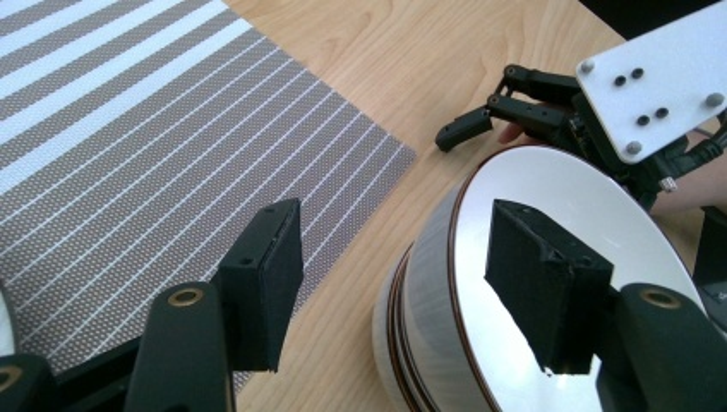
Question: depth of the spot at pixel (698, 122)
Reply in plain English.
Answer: I'd estimate 0.157 meters.

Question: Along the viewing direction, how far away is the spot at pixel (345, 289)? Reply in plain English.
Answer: 0.220 meters from the camera.

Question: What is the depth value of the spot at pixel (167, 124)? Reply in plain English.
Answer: Roughly 0.224 meters.

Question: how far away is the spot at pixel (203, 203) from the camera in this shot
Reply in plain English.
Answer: Roughly 0.213 meters from the viewpoint.

